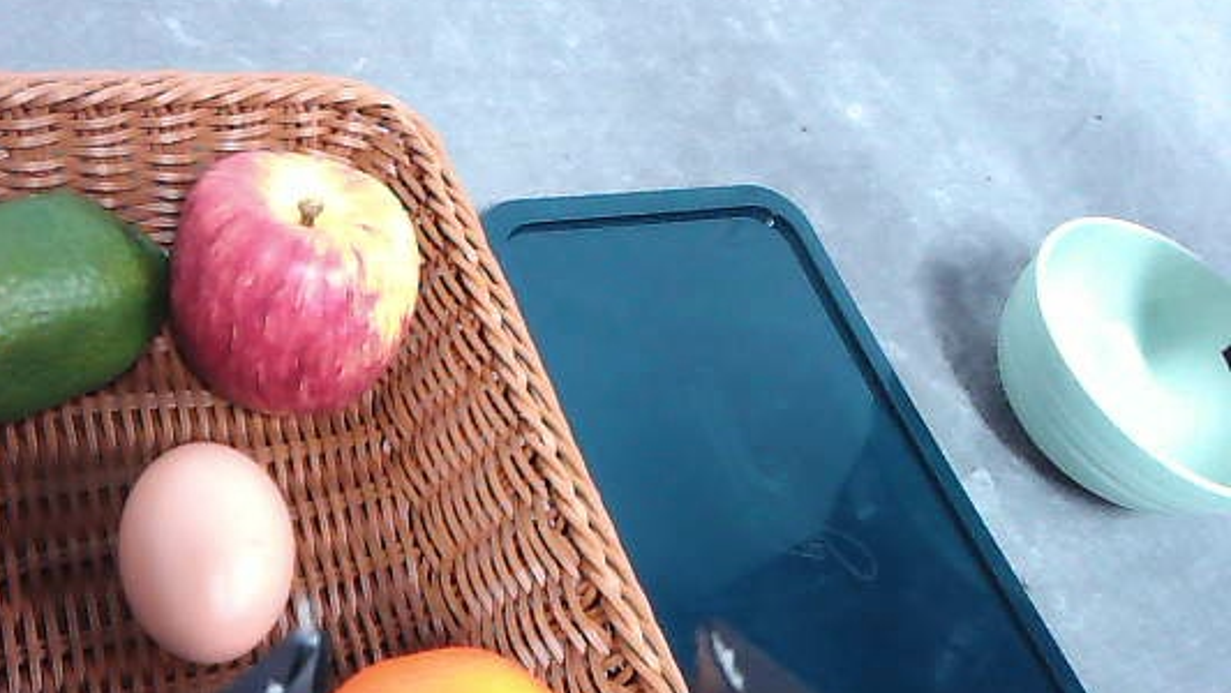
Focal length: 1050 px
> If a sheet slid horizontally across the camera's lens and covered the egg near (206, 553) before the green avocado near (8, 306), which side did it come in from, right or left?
right
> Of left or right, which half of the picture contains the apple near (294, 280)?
left
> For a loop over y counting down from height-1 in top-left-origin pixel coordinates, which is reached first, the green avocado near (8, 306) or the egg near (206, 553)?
the egg
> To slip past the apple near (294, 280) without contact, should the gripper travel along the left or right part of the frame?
right
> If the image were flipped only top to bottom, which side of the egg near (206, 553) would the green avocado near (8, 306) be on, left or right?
left
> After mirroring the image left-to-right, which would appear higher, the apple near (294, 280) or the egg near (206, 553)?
the apple
